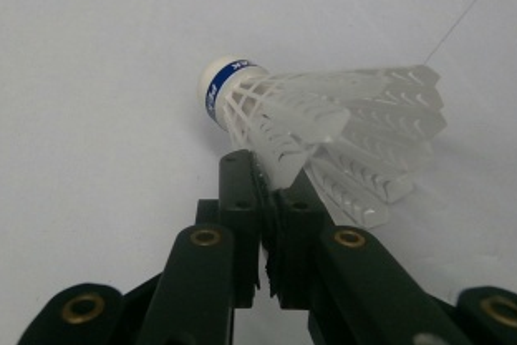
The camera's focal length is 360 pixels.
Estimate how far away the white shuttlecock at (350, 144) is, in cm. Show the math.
True size ~ 6.2 cm
Edges: (231, 138), (430, 148)
Apparent size = sqrt((430 - 231)**2 + (148 - 138)**2) = 199 px
Distance = focal length * true size / apparent size = 360 * 6.2 / 199 = 11.2 cm
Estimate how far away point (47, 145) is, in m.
0.164
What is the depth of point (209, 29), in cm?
16.8
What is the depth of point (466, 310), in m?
0.057
